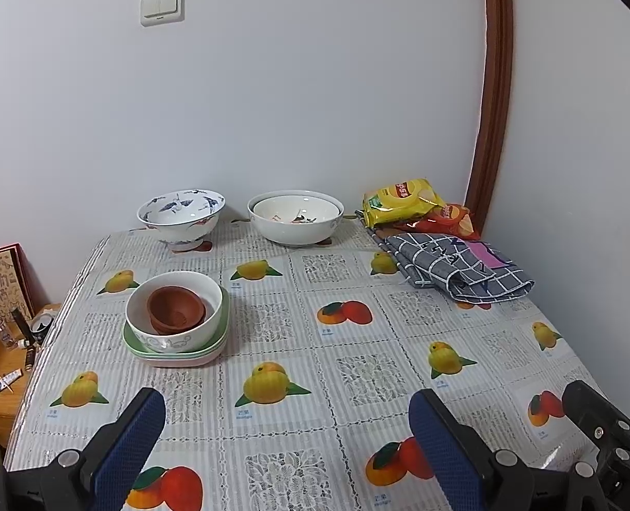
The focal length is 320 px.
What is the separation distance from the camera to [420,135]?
0.756 meters

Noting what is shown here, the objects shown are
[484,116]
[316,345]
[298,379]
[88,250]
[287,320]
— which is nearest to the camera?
[298,379]

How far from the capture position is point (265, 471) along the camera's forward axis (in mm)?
253

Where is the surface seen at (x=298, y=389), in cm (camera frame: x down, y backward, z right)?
(15.5, -34.8, -1.8)

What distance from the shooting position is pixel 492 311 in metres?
0.510

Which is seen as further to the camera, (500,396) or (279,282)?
(279,282)

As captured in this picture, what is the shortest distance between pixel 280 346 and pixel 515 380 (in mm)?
348

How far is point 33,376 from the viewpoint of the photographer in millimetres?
296

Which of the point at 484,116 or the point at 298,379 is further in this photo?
the point at 484,116

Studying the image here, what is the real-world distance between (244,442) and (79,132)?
0.717m

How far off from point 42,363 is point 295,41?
2.511 feet

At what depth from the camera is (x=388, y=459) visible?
0.900 feet

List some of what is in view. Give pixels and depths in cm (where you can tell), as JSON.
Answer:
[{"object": "counter", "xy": [395, 337], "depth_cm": 43.8}, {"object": "red snack bag", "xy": [449, 218], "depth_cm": 69.8}, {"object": "large white bowl", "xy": [294, 217]}, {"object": "pink plate", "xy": [188, 361], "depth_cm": 34.4}]

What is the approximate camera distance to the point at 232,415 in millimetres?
304

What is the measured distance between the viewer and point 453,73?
683 millimetres

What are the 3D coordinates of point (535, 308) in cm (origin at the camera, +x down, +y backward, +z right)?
(8.6, -53.3, 45.6)

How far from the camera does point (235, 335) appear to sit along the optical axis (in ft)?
1.363

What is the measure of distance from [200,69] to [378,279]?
56.5cm
